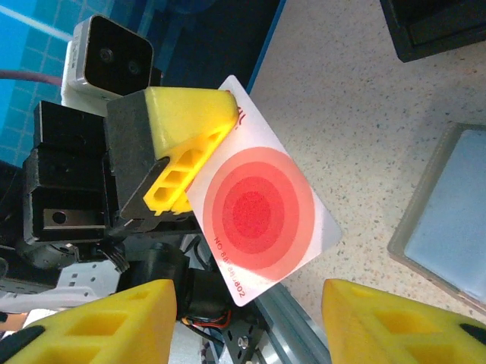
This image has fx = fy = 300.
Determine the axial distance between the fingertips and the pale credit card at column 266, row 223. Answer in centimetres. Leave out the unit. 2.6
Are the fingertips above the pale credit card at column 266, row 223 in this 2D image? no
